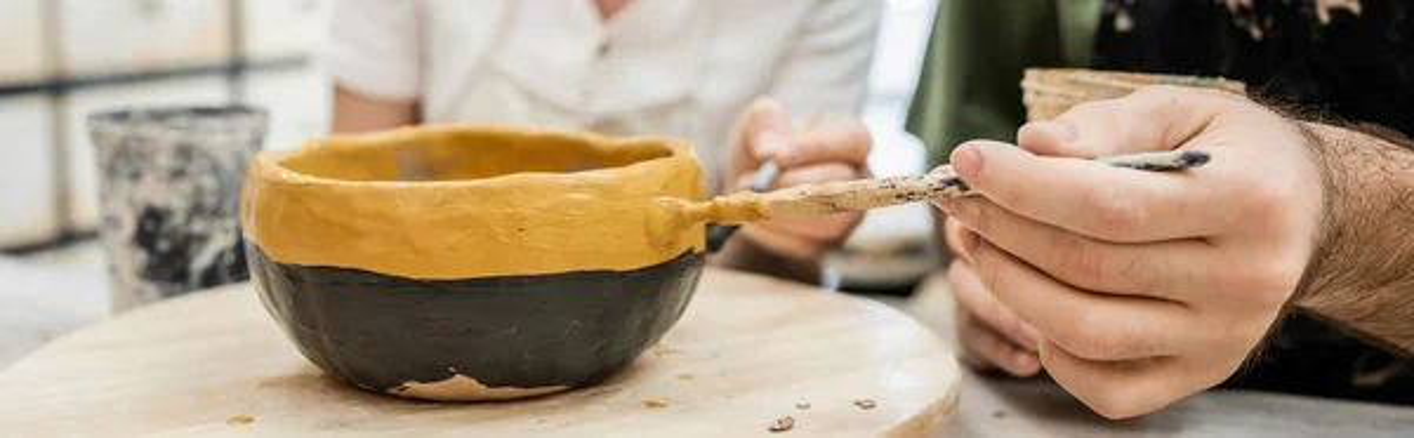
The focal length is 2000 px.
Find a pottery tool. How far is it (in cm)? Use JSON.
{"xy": [870, 194], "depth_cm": 62.6}
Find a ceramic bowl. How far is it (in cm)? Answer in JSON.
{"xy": [472, 257], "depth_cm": 65.8}
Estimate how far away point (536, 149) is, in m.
0.795
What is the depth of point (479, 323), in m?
0.667
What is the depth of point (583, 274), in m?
0.670
